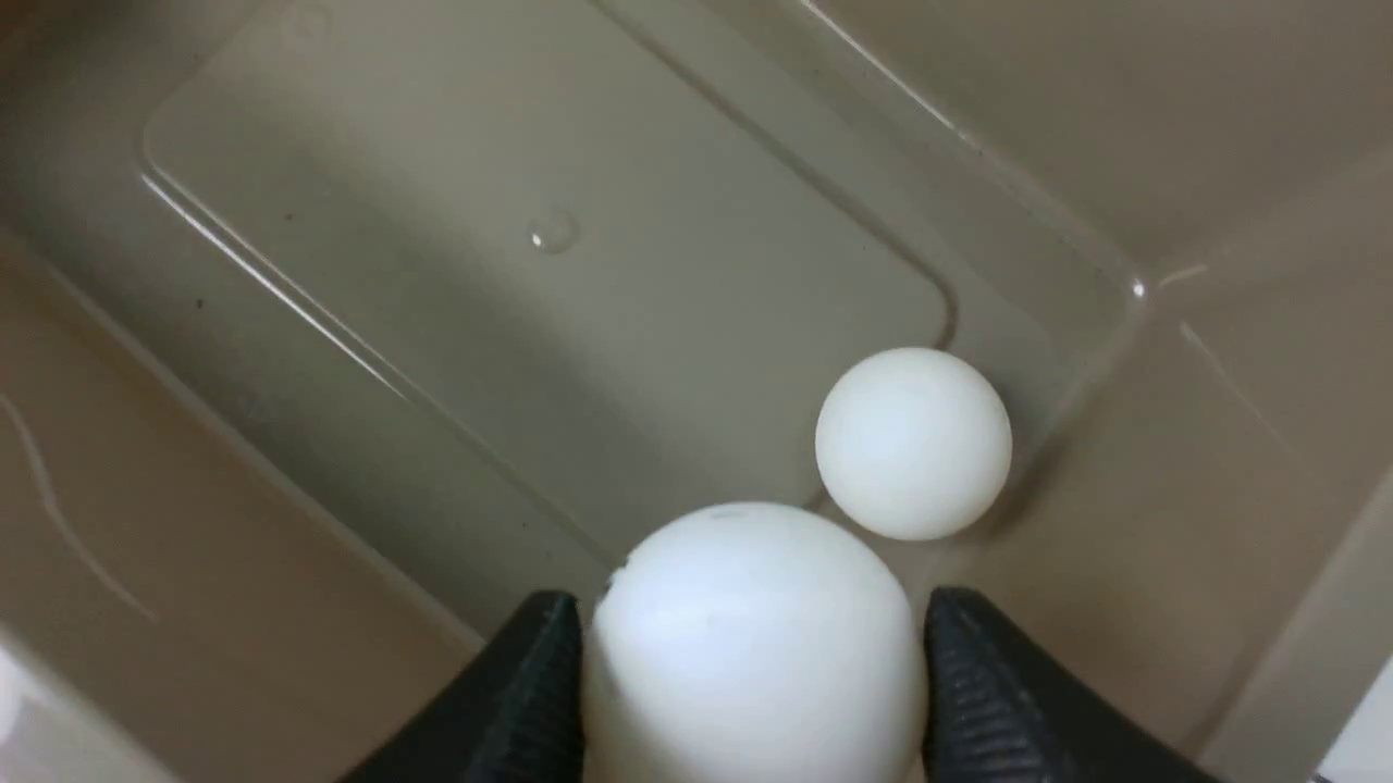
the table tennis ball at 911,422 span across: 3.8 cm
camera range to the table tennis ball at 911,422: 18.8 cm
